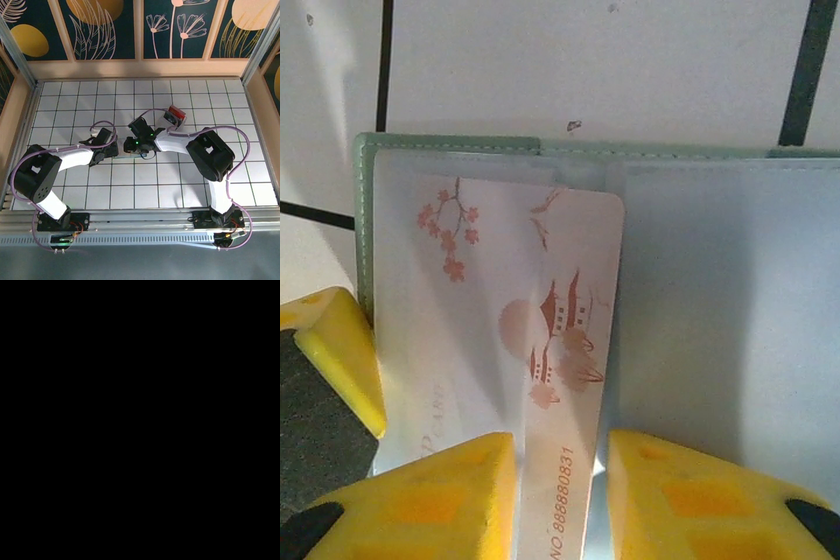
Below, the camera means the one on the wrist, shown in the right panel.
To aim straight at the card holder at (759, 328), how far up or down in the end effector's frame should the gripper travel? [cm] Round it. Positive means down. -3
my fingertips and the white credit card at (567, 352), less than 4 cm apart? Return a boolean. true
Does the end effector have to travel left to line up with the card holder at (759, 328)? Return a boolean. false
